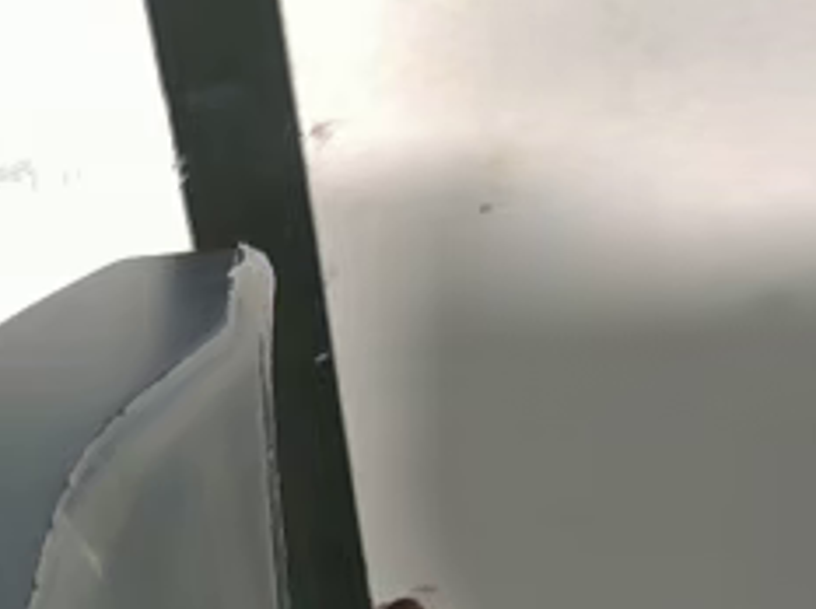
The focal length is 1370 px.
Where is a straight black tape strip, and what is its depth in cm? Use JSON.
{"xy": [229, 145], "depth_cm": 20.8}
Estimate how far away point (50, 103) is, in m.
0.210
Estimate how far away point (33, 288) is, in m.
0.226
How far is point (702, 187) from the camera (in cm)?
19.7
